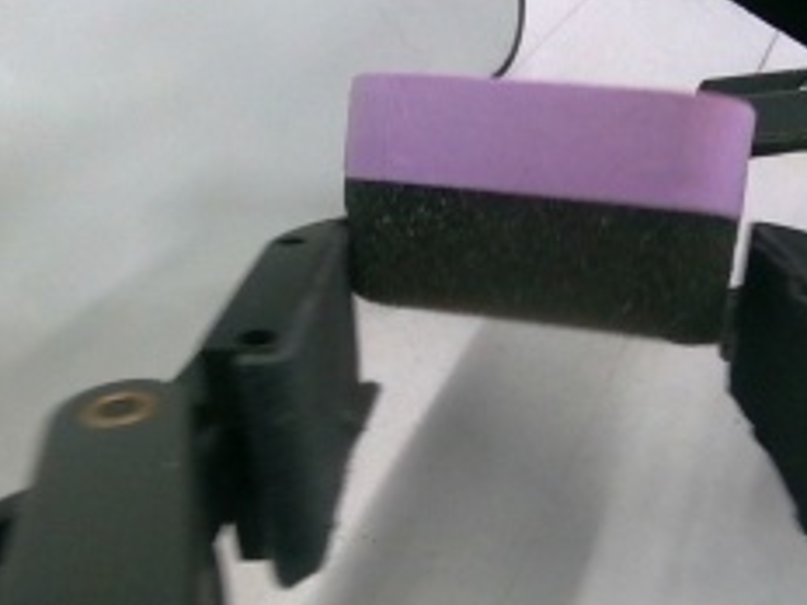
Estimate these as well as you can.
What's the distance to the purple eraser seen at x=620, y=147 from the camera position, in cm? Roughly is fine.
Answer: ~10 cm
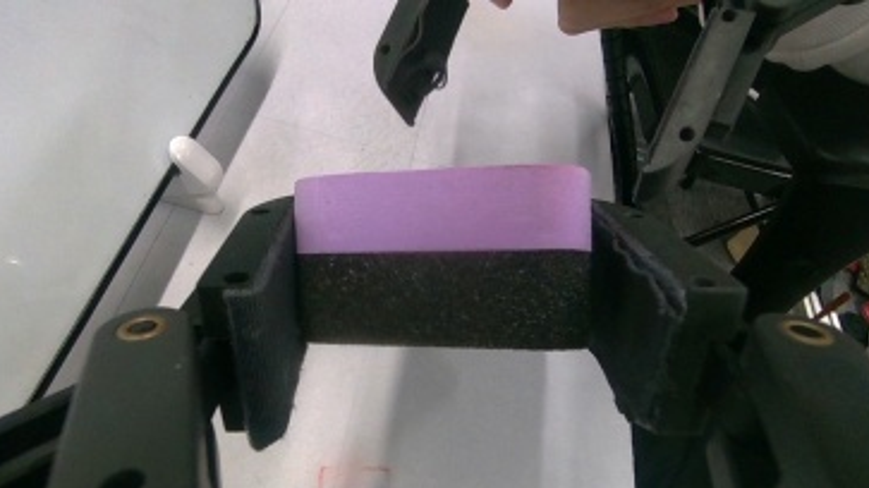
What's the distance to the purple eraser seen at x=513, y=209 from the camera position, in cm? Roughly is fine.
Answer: ~9 cm
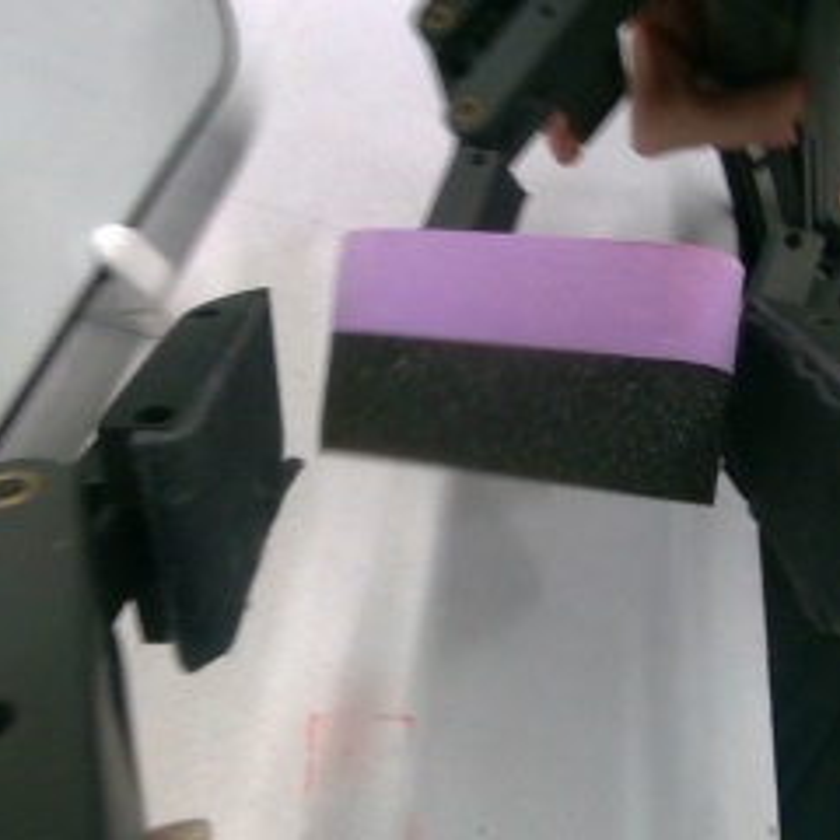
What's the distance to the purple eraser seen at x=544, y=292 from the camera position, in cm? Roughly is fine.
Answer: ~10 cm
